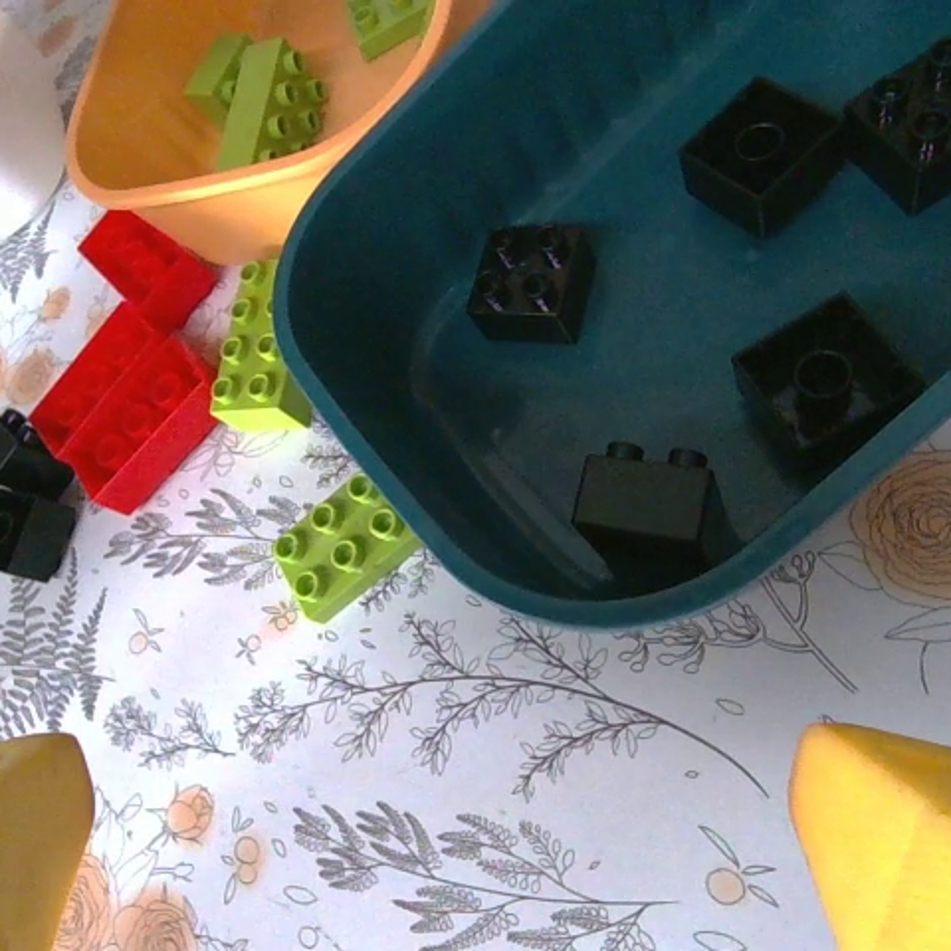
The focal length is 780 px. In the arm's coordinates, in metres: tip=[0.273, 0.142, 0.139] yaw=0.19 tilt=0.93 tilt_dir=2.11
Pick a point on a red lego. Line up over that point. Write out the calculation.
Red lego: pixel (151, 421)
Where the gripper would land: (647, 789)
Gap right in the image ≈ -0.162 m
Gap up in the image ≈ 0.133 m
Image right, in the arm's axes = (cos(yaw), sin(yaw)) = (cos(0.19), sin(0.19)) = (0.982, 0.189)
Image up, in the arm's axes = (-sin(yaw), cos(yaw)) = (-0.189, 0.982)
Move = gap right × image right + gap up × image up = -0.162 × (0.982, 0.189) + 0.133 × (-0.189, 0.982) = (-0.184, 0.100) m
Target = tip + move = (0.273, 0.142) + (-0.184, 0.100) = (0.089, 0.242) m
Length of the move = √((-0.184)² + 0.100²) = 0.209 m
Already lined up (within 0.02 m)? 0.209 ≥ 0.02, so no
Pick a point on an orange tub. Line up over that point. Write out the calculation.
Orange tub: pixel (141, 147)
Where the gripper would land: (647, 789)
Gap right in the image ≈ -0.165 m
Gap up in the image ≈ 0.251 m
Image right, in the arm's axes = (cos(yaw), sin(yaw)) = (cos(0.19), sin(0.19)) = (0.982, 0.189)
Image up, in the arm's axes = (-sin(yaw), cos(yaw)) = (-0.189, 0.982)
Move = gap right × image right + gap up × image up = -0.165 × (0.982, 0.189) + 0.251 × (-0.189, 0.982) = (-0.209, 0.215) m
Target = tip + move = (0.273, 0.142) + (-0.209, 0.215) = (0.064, 0.357) m
Length of the move = √((-0.209)² + 0.215²) = 0.300 m
Already lined up (within 0.02 m)? 0.300 ≥ 0.02, so no
